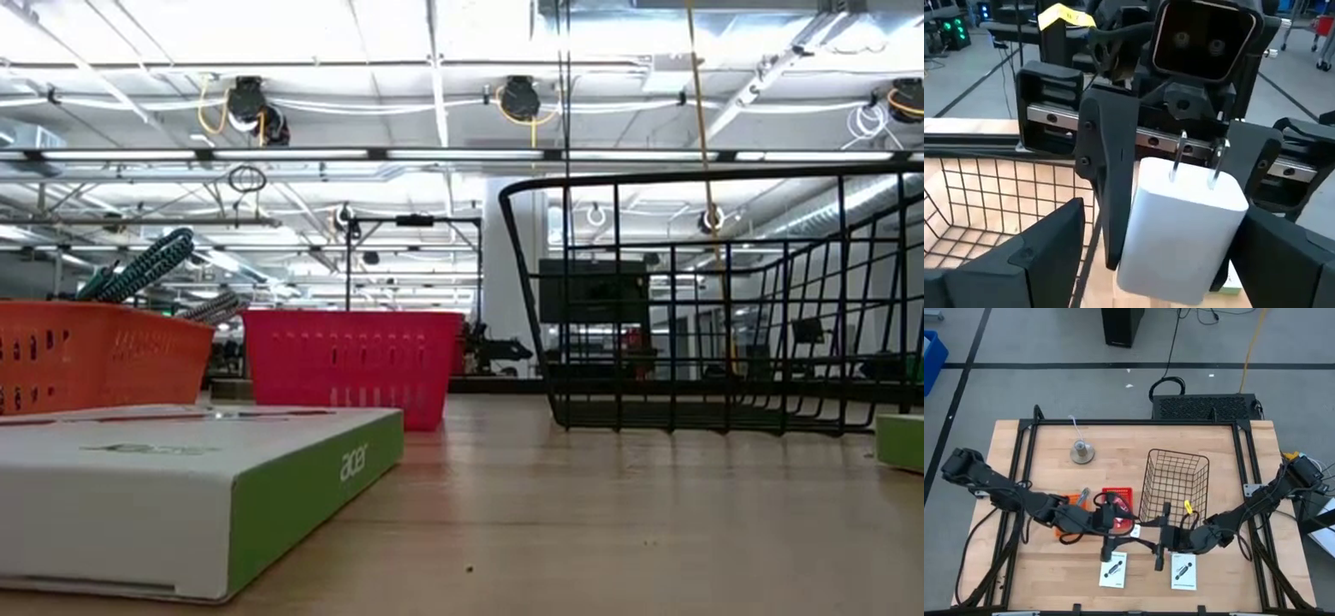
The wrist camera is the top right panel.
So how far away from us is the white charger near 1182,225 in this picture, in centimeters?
roughly 8.6 centimeters

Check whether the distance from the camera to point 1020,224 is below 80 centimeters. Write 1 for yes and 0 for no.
1

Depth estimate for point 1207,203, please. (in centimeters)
roughly 8.2 centimeters

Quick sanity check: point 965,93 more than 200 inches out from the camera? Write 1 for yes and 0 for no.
0

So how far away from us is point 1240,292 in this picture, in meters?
roughly 0.363 meters

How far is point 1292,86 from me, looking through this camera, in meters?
roughly 3.511 meters

